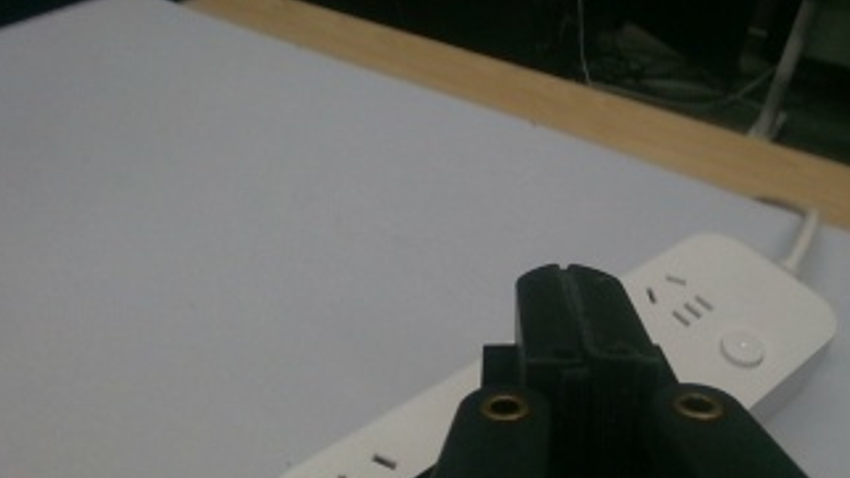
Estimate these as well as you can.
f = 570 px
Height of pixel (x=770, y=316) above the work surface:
0.032 m
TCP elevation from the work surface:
0.102 m
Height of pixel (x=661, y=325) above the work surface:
0.031 m
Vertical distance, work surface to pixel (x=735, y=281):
0.033 m
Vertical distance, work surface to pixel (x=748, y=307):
0.032 m
